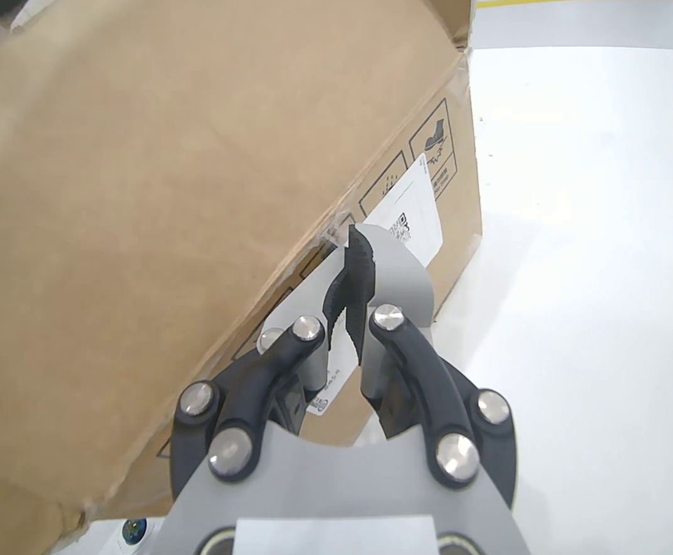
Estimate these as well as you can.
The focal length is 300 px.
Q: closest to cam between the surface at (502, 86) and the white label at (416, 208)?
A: white label at (416, 208)
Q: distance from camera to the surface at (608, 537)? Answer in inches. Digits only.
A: 5.7
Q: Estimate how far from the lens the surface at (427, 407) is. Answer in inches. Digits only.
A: 2.6
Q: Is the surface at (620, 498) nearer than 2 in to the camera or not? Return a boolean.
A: false
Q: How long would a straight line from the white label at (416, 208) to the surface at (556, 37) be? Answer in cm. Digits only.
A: 185.4
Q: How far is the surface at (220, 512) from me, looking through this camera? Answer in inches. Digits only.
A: 2.1
